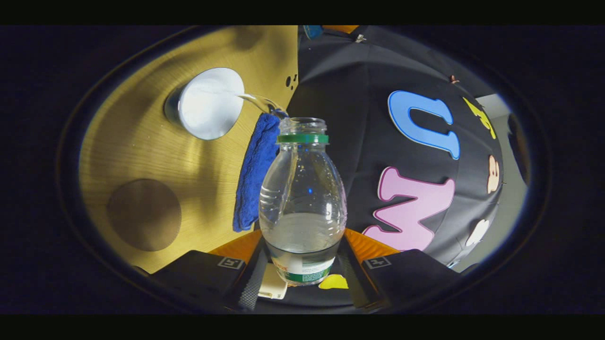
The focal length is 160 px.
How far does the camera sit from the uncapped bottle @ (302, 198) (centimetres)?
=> 9.3 centimetres.
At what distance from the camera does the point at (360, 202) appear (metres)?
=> 0.430 metres.
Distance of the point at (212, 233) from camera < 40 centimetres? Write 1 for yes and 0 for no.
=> 1
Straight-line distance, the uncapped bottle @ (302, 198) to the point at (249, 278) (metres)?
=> 0.067 metres.
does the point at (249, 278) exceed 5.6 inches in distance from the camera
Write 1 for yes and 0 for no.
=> 0
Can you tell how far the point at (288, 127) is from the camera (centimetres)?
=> 9.5 centimetres.
